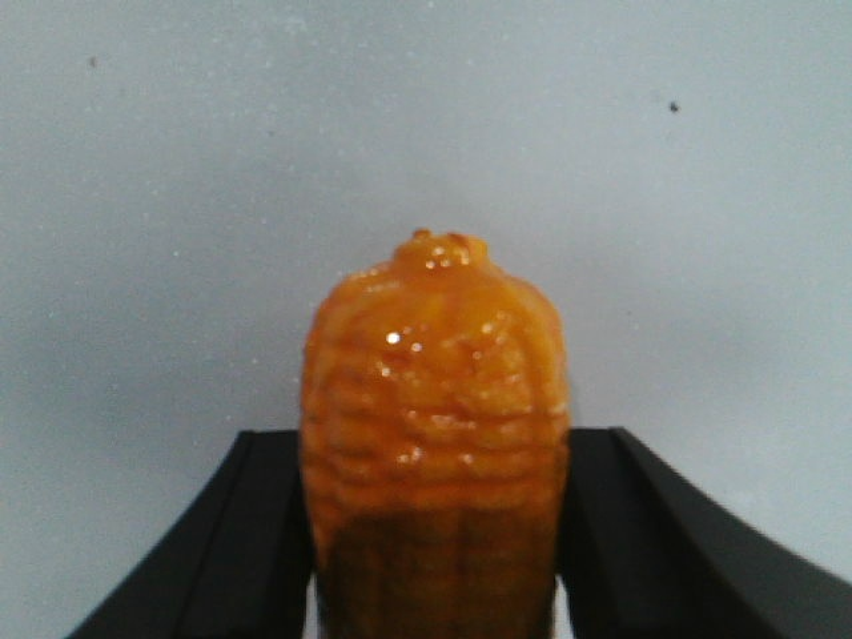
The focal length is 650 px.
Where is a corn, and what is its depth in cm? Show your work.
Position in the image: (435, 420)
Endpoints: (301, 434), (567, 434)
Apparent span = 567 - 301 = 266 px
Physical span ≈ 3.9 cm
Depth = focal length · physical span / apparent span = 650 · 3.9 / 266 = 9.5 cm
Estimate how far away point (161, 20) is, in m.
0.127
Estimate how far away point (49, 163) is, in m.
0.130
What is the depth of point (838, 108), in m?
0.126
